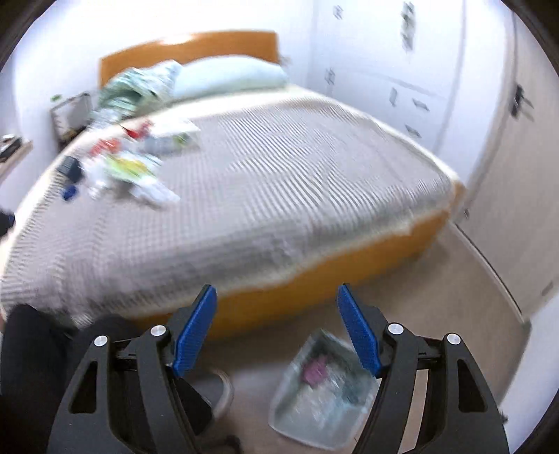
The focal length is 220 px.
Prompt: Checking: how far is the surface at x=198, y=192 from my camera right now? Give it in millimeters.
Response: 386mm.

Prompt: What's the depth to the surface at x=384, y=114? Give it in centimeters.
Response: 131.8cm.

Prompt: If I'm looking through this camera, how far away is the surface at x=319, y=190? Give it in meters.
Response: 0.416m.

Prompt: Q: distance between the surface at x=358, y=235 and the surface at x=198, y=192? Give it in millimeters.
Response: 328mm.

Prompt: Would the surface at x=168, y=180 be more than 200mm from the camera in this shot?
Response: Yes.

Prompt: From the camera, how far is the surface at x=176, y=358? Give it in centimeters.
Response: 6.3cm.

